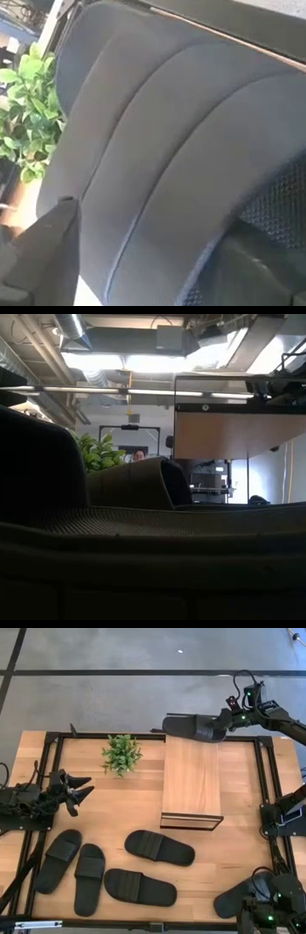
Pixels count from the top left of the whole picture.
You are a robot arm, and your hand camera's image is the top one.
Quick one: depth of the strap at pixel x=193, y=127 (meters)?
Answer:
Roughly 0.100m.
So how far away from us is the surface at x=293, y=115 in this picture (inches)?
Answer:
Roughly 3.6in.
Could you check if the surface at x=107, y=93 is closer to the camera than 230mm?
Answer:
Yes.
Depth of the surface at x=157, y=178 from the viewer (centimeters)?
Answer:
Roughly 10.1cm.
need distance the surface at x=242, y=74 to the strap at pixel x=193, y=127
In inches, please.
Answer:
Roughly 0.8in.
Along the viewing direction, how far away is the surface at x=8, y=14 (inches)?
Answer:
Roughly 87.7in.
